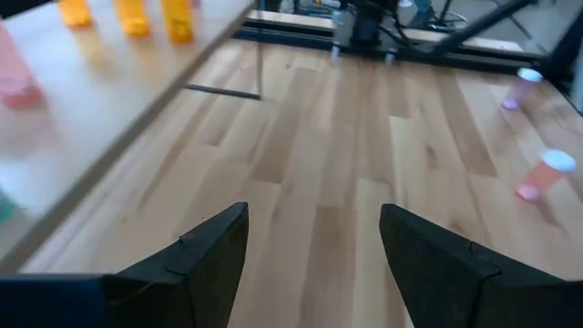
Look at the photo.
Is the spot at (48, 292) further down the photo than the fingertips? Yes.
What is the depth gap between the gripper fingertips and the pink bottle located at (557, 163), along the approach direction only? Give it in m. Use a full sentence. The fingertips would draw level with the pink bottle located at (557, 163) after a forward move of 0.192m.
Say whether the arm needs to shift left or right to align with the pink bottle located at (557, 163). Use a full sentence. To center on the pink bottle located at (557, 163), the arm must translate right.
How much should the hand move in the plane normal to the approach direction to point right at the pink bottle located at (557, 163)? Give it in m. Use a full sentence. The sideways and vertical offset from the gripper's axis to the pink bottle located at (557, 163) is 0.266m right and 0.046m down.
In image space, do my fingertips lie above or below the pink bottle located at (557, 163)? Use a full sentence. In the picture, the fingertips are below the pink bottle located at (557, 163).
